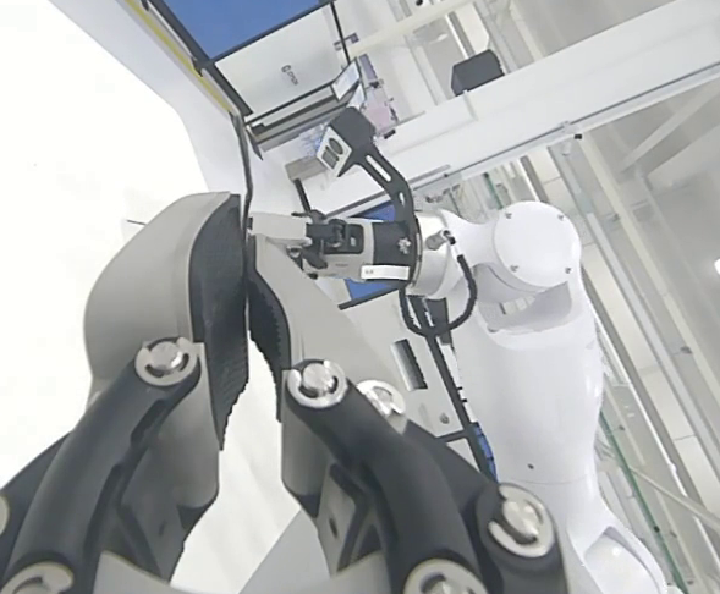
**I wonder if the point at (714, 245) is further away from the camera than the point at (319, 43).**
yes

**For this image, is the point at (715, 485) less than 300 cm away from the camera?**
no

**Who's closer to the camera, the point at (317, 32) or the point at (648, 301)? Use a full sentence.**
The point at (317, 32) and the point at (648, 301) differ in depth, and the closer of them is the point at (317, 32).

